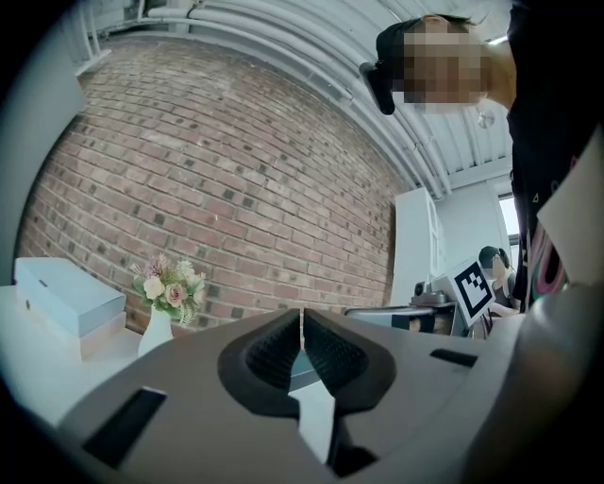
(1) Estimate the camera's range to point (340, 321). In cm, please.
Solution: About 7.9 centimeters.
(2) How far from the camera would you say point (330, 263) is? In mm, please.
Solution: It's about 737 millimeters away.
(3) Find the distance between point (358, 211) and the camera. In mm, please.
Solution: It's roughly 911 millimeters from the lens.
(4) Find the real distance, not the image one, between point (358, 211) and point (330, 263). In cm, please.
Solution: Roughly 42.6 centimeters in a straight line.
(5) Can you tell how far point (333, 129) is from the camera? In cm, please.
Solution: I'd estimate 92.3 centimeters.
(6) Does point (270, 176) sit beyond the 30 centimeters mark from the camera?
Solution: Yes
